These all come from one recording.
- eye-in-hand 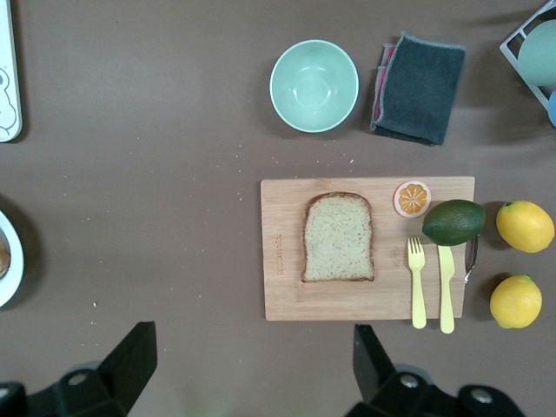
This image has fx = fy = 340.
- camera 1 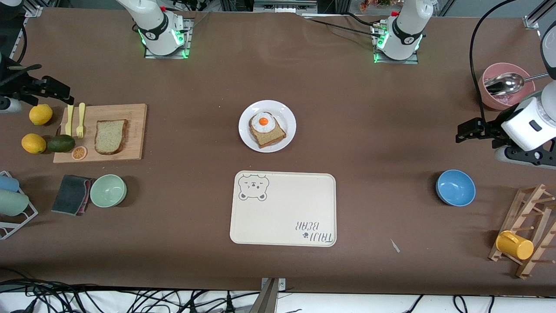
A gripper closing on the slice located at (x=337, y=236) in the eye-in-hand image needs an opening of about 106 mm.
